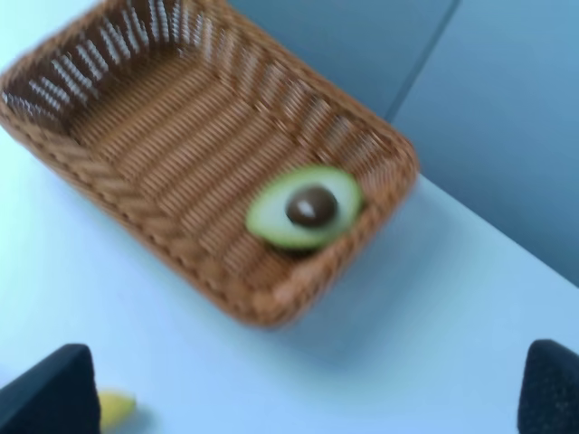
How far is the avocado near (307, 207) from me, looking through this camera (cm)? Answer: 40.3 centimetres.
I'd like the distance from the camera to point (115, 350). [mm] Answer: 413 millimetres.
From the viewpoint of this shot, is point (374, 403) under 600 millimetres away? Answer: Yep.
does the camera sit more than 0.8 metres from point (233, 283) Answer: Nope.
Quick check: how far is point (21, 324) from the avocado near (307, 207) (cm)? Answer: 22.8 centimetres.
